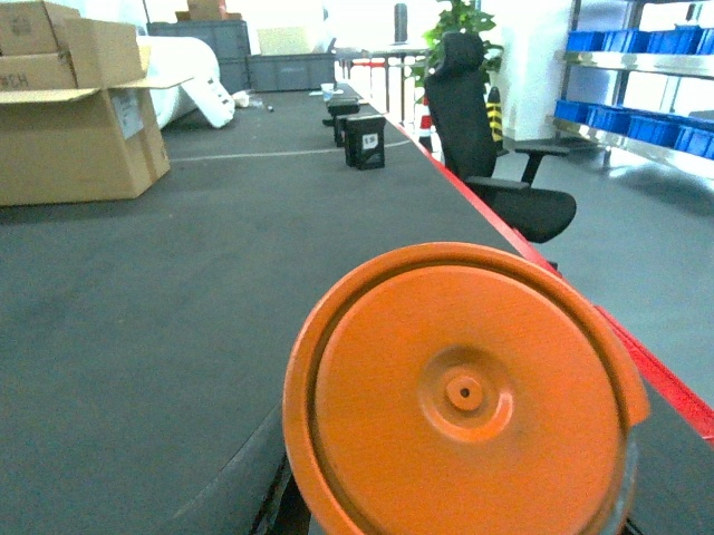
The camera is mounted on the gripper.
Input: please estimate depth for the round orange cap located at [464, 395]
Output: 6.7 centimetres
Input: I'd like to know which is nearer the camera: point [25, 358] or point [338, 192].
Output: Point [25, 358]
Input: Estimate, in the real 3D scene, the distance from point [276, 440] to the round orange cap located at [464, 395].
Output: 3.0 centimetres
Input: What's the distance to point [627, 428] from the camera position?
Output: 6.4 centimetres
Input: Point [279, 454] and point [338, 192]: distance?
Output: 103.3 centimetres
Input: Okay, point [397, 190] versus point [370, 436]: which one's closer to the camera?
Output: Point [370, 436]
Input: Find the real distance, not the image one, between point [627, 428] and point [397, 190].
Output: 103.9 centimetres
